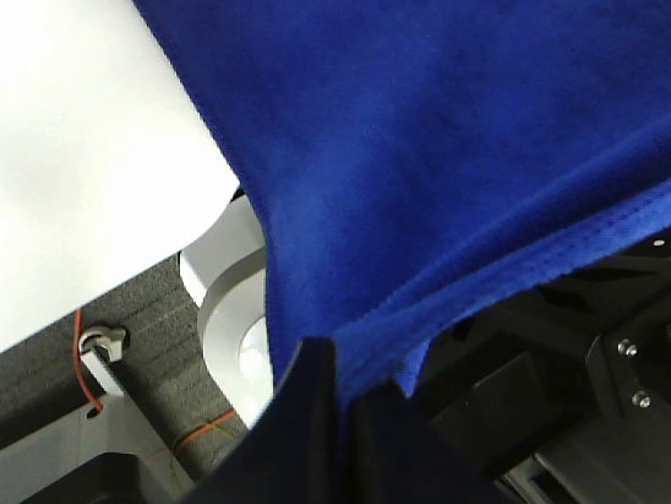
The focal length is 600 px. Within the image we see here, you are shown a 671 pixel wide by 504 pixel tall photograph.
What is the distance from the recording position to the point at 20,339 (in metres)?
0.250

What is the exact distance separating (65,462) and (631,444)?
0.759 m

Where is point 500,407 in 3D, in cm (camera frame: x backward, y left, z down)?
(-39.5, -10.5, 9.9)

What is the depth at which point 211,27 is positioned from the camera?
0.743 ft

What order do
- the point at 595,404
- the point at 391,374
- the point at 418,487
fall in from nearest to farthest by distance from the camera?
the point at 418,487
the point at 391,374
the point at 595,404

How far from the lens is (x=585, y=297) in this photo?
36.3 cm

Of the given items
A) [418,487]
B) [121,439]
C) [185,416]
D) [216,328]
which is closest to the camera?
[418,487]

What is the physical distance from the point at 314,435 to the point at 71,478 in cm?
20.5

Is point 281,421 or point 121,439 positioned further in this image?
point 121,439

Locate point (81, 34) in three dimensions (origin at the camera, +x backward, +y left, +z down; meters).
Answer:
(-0.219, 0.093, -0.080)

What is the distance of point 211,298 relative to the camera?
0.494 metres

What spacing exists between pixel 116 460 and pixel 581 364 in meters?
0.232

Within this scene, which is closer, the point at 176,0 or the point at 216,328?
the point at 176,0

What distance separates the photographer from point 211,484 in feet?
0.235

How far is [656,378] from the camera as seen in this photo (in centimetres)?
32.0

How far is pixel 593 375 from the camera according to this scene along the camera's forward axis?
1.061 feet

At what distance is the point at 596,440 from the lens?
400mm

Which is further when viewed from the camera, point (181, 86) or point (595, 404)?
point (595, 404)

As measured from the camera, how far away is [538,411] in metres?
0.406

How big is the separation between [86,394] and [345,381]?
3.231 feet

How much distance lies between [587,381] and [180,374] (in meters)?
0.865

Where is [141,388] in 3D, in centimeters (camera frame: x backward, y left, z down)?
(-105.9, 33.5, 23.4)

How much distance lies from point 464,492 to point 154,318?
3.257 ft
